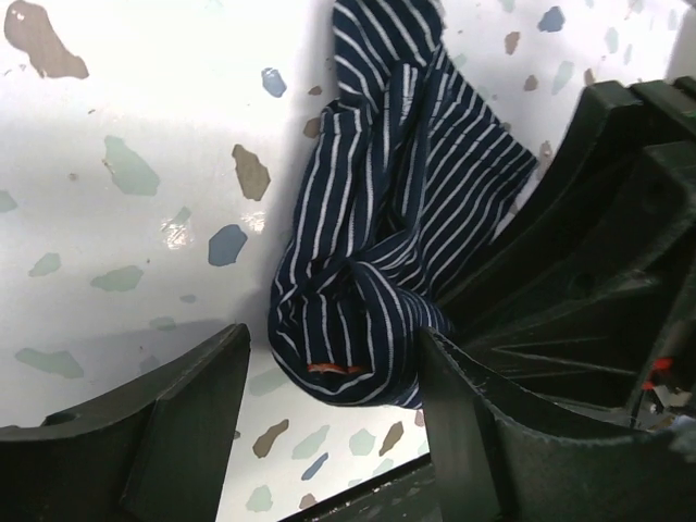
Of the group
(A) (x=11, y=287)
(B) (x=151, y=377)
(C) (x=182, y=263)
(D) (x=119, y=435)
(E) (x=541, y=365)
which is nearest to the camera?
(D) (x=119, y=435)

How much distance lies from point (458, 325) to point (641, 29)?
0.215 metres

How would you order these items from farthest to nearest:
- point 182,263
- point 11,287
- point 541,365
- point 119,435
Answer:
point 541,365 > point 182,263 > point 11,287 > point 119,435

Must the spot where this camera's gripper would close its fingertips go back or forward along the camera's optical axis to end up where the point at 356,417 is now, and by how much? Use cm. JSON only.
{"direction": "forward", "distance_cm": 5.7}

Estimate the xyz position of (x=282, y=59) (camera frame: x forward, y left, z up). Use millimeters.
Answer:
(139, 24, 67)

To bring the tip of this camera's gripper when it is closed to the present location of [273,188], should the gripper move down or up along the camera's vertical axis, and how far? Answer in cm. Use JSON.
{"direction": "up", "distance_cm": 5.1}

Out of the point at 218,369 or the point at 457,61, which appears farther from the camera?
the point at 457,61

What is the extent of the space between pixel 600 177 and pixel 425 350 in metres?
0.085

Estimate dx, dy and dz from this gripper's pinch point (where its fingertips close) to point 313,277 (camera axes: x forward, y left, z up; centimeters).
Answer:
(1.0, 0.7, 1.9)

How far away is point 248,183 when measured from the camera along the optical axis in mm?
144

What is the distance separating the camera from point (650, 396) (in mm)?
152

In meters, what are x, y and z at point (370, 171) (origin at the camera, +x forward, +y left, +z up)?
(0.152, -0.005, 0.033)

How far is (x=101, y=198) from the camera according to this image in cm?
12.2

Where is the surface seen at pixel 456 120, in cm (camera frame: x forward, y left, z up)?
(17.1, -4.1, 5.8)

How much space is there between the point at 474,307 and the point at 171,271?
0.121m

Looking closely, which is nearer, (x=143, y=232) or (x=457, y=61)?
(x=143, y=232)

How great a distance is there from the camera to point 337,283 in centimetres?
15.9

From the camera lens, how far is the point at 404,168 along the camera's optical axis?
0.524 ft

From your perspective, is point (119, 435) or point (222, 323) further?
point (222, 323)

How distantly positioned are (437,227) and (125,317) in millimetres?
123

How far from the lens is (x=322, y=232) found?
0.152 metres

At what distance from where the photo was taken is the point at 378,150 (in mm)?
151

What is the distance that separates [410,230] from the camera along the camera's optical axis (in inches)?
6.35

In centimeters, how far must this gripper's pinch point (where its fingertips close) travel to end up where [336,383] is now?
1.8

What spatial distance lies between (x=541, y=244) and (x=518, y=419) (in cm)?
10.7

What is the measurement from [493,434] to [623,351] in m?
0.103

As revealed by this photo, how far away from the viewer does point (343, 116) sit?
0.145m
